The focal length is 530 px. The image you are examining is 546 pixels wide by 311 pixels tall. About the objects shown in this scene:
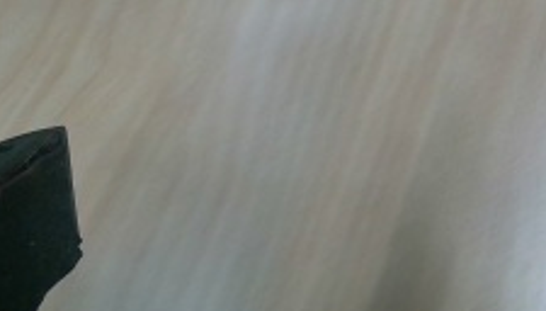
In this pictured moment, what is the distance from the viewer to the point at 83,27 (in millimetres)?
215

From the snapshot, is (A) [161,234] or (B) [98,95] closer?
(A) [161,234]

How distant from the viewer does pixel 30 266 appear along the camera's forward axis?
78 millimetres

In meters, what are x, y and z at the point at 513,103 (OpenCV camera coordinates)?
(0.078, -0.017, 0.171)

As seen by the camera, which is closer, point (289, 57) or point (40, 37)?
point (289, 57)

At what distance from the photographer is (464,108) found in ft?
0.570

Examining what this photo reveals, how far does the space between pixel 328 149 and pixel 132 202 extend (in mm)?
73

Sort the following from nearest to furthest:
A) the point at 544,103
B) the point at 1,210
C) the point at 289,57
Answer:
the point at 1,210 < the point at 544,103 < the point at 289,57

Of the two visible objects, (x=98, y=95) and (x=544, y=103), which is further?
(x=98, y=95)

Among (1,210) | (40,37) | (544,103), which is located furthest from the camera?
(40,37)

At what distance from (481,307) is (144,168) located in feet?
0.397

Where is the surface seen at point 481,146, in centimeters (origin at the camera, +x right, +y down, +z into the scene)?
(6.7, -0.3, 16.9)

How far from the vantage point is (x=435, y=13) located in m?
0.185

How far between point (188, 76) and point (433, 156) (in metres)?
0.094

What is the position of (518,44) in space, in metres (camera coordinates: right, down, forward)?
(0.083, -0.037, 0.176)

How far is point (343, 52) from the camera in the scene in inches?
7.41

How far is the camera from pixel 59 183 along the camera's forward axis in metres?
0.085

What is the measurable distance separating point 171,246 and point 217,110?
51mm

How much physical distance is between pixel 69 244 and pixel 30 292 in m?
0.012

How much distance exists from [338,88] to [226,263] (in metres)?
0.071

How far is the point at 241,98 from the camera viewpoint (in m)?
0.192

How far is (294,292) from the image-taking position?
17.0cm

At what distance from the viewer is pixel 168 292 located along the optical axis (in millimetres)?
178
